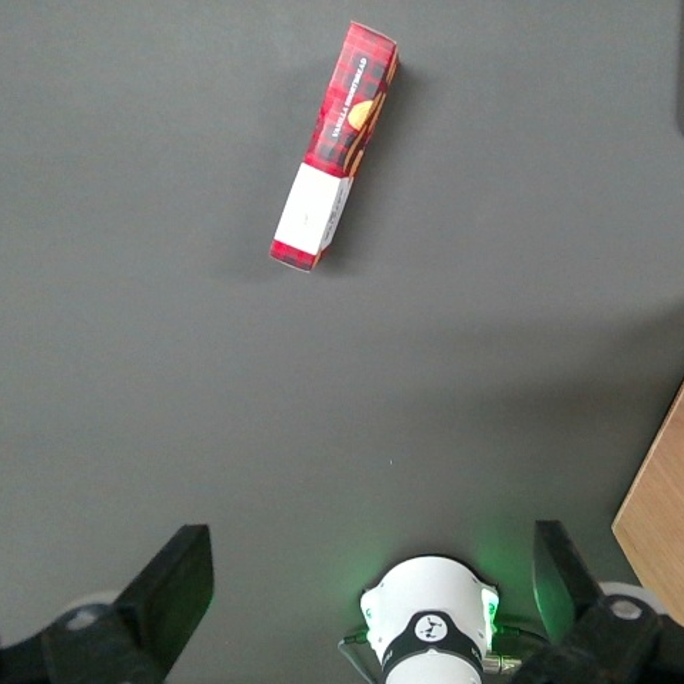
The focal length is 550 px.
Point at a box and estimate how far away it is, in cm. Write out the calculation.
Pixel: (366, 64)
Edge pixels: (293, 265), (378, 32)
Apparent size = √((378 − 293)² + (265 − 32)²) = 248 px
Real size ≈ 21.1 cm
Depth = focal length × real size / apparent size = 550 × 21.1 / 248 = 46.8 cm
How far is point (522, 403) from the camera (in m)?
0.667
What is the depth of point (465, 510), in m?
0.717
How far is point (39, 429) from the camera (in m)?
0.680
